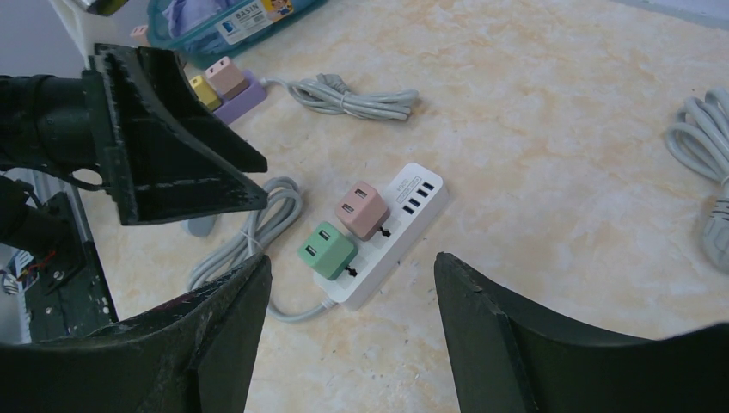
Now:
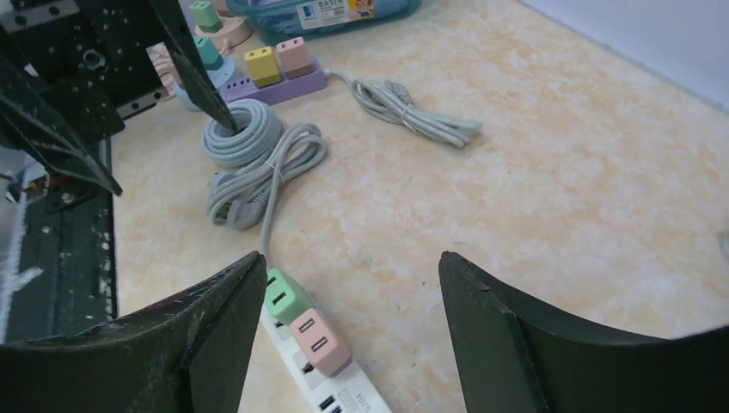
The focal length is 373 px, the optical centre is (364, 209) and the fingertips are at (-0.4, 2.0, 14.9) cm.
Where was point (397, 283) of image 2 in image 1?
[374, 269]
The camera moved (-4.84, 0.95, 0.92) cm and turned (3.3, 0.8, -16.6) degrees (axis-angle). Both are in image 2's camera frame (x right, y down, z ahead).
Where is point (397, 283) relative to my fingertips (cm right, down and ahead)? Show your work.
Same point in image 1: (374, 269)
Lens distortion: small
With the camera's turn undone = (374, 269) rotated by (-3.3, -0.8, 16.6) degrees = (348, 291)
Parallax in x = 348 − 397 = -49 px
Pixels from centre = 348 − 364 = -16 px
Depth = (focal length × move right − pixels from centre × move ahead) ÷ parallax = (373 × (-4.84) − (-16) × 0.92) ÷ (-49) = (-1805.32 − (-14.72)) ÷ (-49) = -1790.6 ÷ (-49) = 36.5 cm
Right of the camera = (x − centre x) × depth ÷ focal length = (397 − 364) × 36.5 ÷ 373 = 3.2 cm
Down from the camera = (y − centre y) × depth ÷ focal length = (283 − 209) × 36.5 ÷ 373 = 7.2 cm
Offset = (right, down, depth) − fingertips = (3.2, 7.2, 36.5) − (-0.4, 2.0, 14.9) = (3.6, 5.2, 21.6) cm
Between the fingers? no
